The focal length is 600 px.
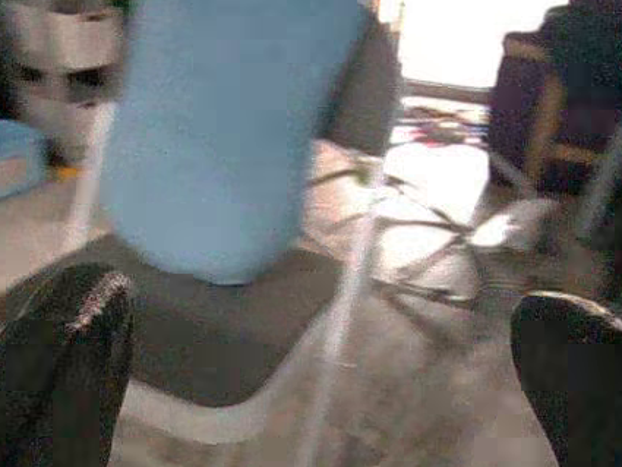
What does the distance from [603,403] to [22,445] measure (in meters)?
0.071

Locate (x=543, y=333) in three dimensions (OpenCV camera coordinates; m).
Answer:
(0.037, 0.016, 0.096)

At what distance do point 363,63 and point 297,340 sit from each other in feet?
1.080

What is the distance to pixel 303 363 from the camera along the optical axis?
25.64 inches

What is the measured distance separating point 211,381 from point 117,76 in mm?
409

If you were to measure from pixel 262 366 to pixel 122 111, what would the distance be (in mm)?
363

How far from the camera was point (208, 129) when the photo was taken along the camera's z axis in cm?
69.5

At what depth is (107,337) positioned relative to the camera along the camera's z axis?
8.5 centimetres

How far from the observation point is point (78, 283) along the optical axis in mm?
86

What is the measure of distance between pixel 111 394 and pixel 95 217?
0.750 m

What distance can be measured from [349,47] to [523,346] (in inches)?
24.95

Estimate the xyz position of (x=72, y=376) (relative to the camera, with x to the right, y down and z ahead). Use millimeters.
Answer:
(-29, 18, 71)

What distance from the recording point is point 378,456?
38.73 inches

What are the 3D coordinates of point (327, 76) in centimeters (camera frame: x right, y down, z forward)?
(1.7, -17.5, 68.3)

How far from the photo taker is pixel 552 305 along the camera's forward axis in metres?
0.098

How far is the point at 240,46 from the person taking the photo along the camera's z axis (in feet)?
2.215

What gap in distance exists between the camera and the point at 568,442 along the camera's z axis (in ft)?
0.280

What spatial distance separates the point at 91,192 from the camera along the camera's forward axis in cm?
77.9
